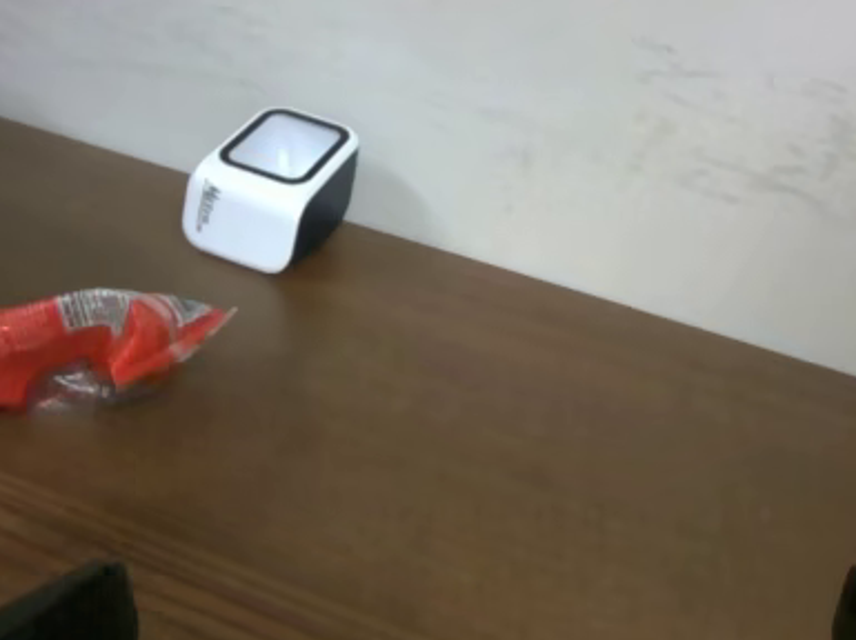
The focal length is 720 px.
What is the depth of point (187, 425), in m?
0.367
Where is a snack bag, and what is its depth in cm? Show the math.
Location: (72, 347)
Edge pixels: (1, 309), (10, 406)
Size in pixels = sqrt((10 - 1)^2 + (406 - 309)^2) = 97 px
True size ≈ 4.7 cm
Depth = focal length * true size / size in pixels = 720 * 4.7 / 97 = 34.9 cm
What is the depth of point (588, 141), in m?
0.574
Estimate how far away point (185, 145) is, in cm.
65.1
